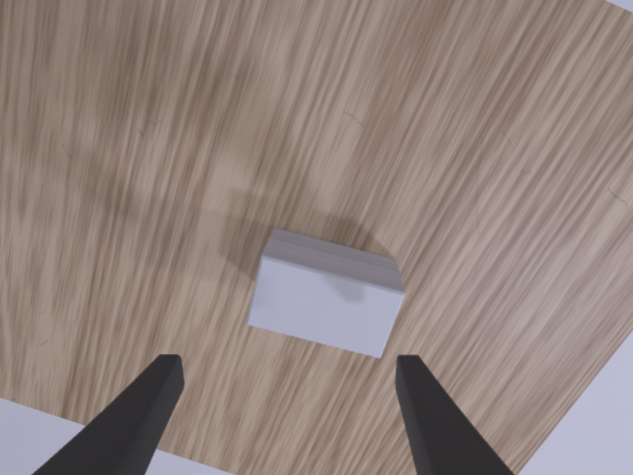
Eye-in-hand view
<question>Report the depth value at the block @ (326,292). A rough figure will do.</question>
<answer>153 millimetres.</answer>
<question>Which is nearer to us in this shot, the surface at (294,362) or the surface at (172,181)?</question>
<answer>The surface at (172,181).</answer>
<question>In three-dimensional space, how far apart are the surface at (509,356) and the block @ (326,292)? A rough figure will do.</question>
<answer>104 millimetres.</answer>
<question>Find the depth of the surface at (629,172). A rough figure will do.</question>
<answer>162 millimetres.</answer>
